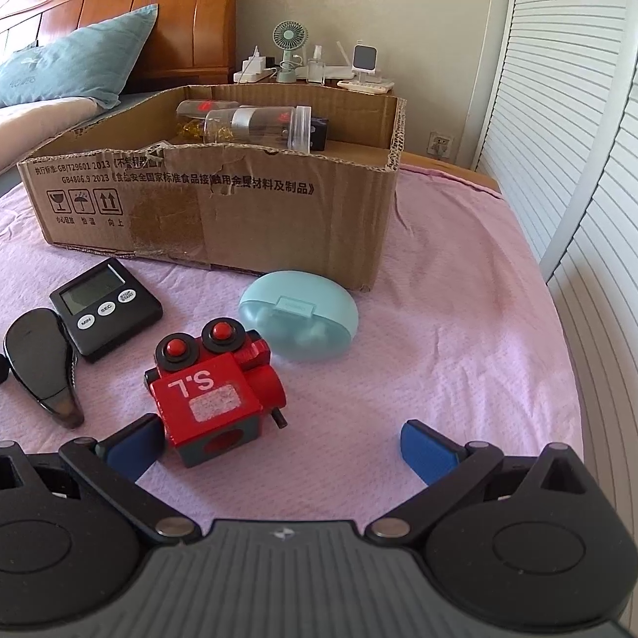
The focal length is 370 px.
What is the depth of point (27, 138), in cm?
59.7
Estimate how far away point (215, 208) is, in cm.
18.3
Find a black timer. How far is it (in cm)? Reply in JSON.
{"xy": [103, 306], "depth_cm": 18.7}
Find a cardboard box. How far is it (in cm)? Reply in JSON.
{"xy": [256, 209], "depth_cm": 17.7}
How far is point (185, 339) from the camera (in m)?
0.148
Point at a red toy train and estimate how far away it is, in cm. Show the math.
Pixel: (215, 386)
Endpoints: (157, 409), (270, 366)
Apparent span = √((270 - 157)² + (409 - 366)²) = 121 px
True span ≈ 4.8 cm
Distance = focal length · true span / apparent span = 370 · 4.8 / 121 = 14.7 cm
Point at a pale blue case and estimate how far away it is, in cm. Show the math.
Pixel: (305, 315)
Endpoints: (241, 296), (355, 334)
Apparent span = √((355 - 241)² + (334 - 296)²) = 120 px
True span ≈ 5.8 cm
Distance = focal length · true span / apparent span = 370 · 5.8 / 120 = 17.9 cm
